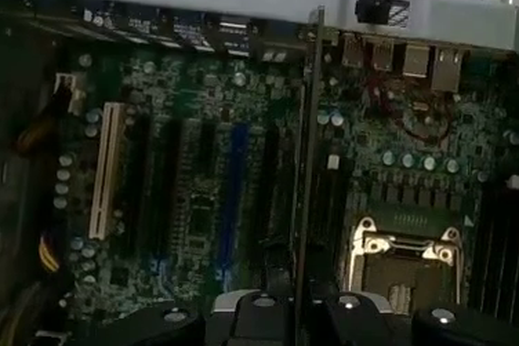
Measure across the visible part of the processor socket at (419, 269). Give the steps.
Actual span ≈ 7.4 cm
Edges: (348, 260), (460, 275)
Span in the image = sqrt((460 - 348)^2 + (275 - 260)^2) = 113 px
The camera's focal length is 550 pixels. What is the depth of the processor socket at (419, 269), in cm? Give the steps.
Distance from the camera = focal length * actual span / span in the image = 550 * 7.4 / 113 = 36.0 cm
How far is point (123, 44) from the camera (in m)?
0.35
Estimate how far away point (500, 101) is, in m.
0.35
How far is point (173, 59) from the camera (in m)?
0.35
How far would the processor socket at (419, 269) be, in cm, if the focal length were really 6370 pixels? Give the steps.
Distance from the camera = focal length * actual span / span in the image = 6370 * 7.4 / 113 = 417.2 cm
